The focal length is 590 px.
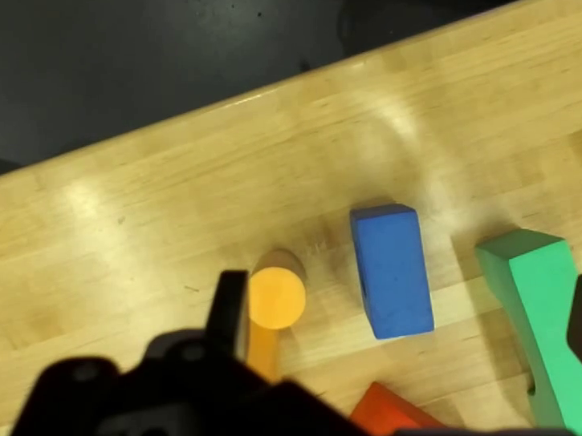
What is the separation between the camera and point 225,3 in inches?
56.60

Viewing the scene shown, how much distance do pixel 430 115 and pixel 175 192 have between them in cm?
19.1

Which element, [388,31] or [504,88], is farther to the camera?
[388,31]

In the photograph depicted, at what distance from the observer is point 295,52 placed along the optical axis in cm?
143.6

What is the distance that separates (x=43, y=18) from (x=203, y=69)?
40.8cm

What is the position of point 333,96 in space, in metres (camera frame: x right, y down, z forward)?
(0.030, -0.086, 0.419)

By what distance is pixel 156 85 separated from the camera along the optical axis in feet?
4.78

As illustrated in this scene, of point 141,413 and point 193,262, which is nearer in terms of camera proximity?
point 141,413

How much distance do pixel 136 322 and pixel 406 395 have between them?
205 millimetres

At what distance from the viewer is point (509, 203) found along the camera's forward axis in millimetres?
417

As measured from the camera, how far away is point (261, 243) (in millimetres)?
426

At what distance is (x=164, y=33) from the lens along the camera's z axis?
1.45 m

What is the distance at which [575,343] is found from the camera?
156mm

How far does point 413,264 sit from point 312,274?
0.10 metres

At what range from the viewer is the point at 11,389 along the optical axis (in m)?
0.44

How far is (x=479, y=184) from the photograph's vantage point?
41.7 centimetres

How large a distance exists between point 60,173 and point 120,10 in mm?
1150

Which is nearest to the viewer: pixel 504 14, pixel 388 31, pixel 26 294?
pixel 504 14

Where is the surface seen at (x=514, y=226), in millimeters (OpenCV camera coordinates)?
(160, 6, 418)

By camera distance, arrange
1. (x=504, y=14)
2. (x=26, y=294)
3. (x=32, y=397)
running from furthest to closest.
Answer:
(x=26, y=294)
(x=504, y=14)
(x=32, y=397)

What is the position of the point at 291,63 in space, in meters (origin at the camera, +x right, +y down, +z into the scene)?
(0.001, -0.376, 1.437)

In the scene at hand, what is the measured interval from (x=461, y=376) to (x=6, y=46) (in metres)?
1.43

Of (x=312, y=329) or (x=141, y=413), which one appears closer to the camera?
(x=141, y=413)
